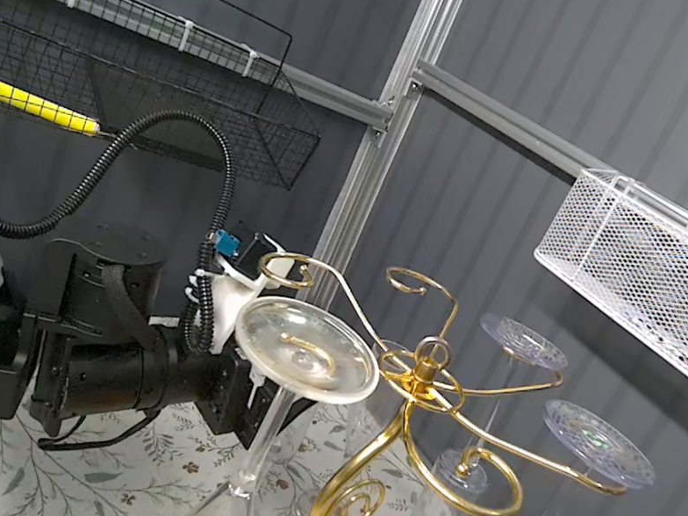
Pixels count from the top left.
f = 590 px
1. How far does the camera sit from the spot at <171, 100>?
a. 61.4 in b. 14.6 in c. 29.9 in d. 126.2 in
c
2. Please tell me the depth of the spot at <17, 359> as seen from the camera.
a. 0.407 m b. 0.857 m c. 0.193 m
a
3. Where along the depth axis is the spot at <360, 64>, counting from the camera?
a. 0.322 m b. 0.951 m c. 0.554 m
b
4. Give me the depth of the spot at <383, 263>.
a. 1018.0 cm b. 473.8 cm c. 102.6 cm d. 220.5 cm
c
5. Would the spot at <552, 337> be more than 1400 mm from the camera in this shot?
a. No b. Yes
a
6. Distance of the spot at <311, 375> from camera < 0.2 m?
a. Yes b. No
b
